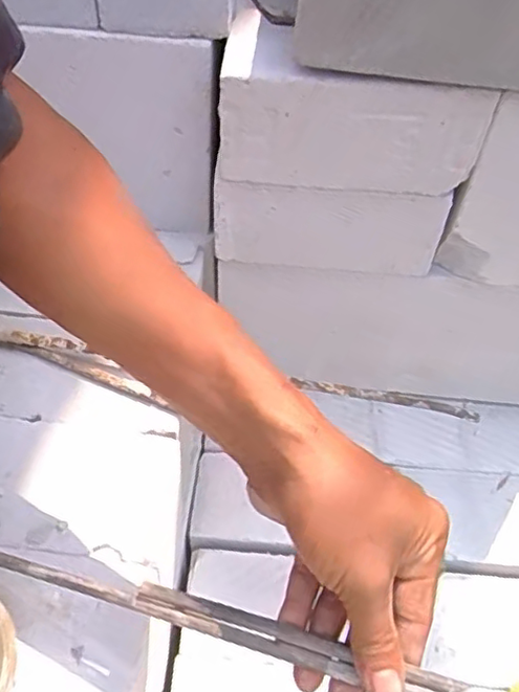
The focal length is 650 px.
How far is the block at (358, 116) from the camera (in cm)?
51.8
